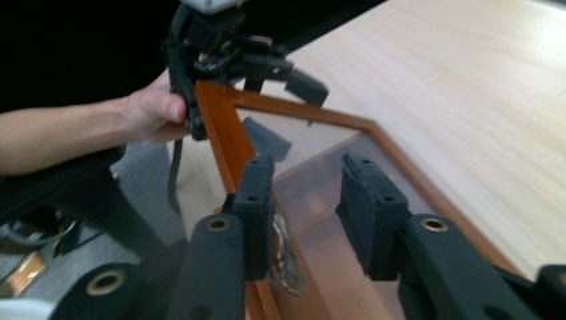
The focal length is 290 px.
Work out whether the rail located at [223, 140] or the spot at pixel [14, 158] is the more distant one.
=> The spot at pixel [14, 158].
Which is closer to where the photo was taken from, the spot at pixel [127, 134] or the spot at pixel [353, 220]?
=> The spot at pixel [353, 220].
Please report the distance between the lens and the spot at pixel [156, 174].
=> About 1.525 m.
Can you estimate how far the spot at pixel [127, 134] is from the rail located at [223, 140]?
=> About 0.201 m.
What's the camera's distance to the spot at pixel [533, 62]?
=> About 0.366 m.
